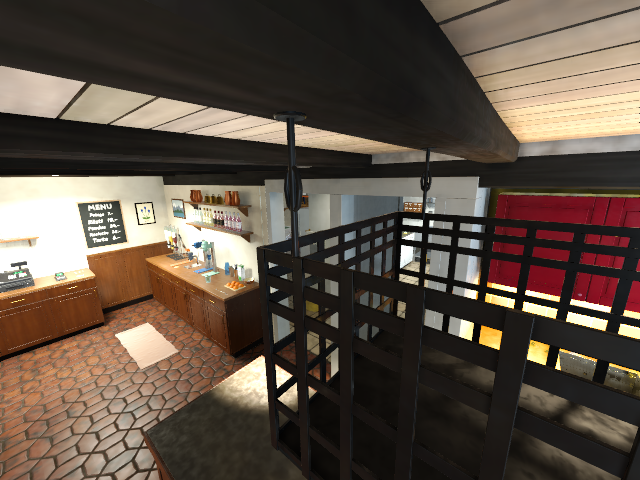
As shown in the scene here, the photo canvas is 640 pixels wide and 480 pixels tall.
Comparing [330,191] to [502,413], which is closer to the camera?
[502,413]

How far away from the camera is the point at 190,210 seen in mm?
4571

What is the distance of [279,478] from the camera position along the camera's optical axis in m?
1.201

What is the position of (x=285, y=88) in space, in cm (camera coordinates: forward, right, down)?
(22.2, -3.0, -13.0)

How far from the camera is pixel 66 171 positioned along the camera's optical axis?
7.305 ft

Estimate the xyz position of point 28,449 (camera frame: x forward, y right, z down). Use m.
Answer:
(2.312, -2.605, 1.872)

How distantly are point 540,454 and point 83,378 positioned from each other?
4.409m

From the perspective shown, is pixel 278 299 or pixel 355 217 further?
pixel 355 217

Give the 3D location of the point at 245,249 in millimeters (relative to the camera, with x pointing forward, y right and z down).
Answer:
(3695, -1064, 136)

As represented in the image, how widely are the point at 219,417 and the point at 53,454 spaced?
2.075m

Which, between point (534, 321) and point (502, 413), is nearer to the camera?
point (534, 321)

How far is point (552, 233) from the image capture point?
178.7 centimetres

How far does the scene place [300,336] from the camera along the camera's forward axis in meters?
0.373

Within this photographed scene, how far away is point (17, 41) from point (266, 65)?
0.437 feet

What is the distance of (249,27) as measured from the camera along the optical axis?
5.66 inches

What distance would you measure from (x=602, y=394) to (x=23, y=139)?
123.3 centimetres

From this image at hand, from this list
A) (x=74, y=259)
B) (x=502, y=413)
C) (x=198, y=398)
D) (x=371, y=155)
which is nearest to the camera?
(x=502, y=413)

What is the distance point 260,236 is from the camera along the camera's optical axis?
3.410 metres

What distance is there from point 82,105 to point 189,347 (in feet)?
12.391

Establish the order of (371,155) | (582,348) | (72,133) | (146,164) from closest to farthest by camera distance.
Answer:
(582,348), (72,133), (146,164), (371,155)

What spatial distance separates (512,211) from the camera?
1.906 m

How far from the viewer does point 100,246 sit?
4.484m

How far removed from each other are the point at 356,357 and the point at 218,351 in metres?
3.467
